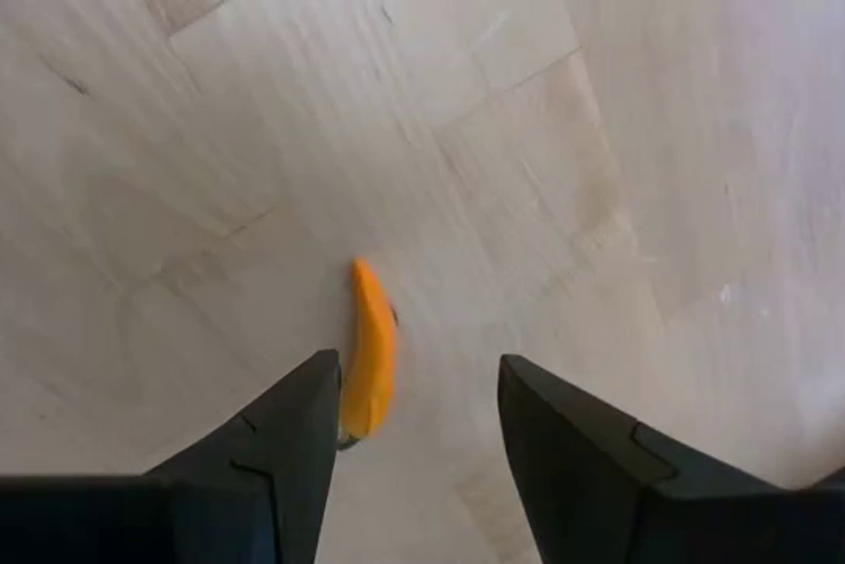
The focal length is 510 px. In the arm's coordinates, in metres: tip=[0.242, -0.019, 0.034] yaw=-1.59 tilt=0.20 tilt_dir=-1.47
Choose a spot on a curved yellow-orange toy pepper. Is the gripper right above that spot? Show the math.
Curved yellow-orange toy pepper: at (368, 390)
Spot straight below the gripper: (387, 306)
Gap right in the picture ≈ -0.006 m
Gap up in the picture ≈ -0.026 m
Picture right, in the arm's axes = (cos(yaw), sin(yaw)) = (cos(-1.59), sin(-1.59)) = (-0.019, -1.000)
Picture up, in the arm's axes = (-sin(yaw), cos(yaw)) = (1.000, -0.019)
Move = gap right × picture right + gap up × picture up = -0.006 × (-0.019, -1.000) + (-0.026) × (1.000, -0.019) = (-0.026, 0.006) m
New position = tip + move = (0.242, -0.019) + (-0.026, 0.006) = (0.216, -0.013) m
Length of the move = √((-0.026)² + 0.006²) = 0.027 m
Lined up (within 0.02 m)? 0.027 ≥ 0.02, so no
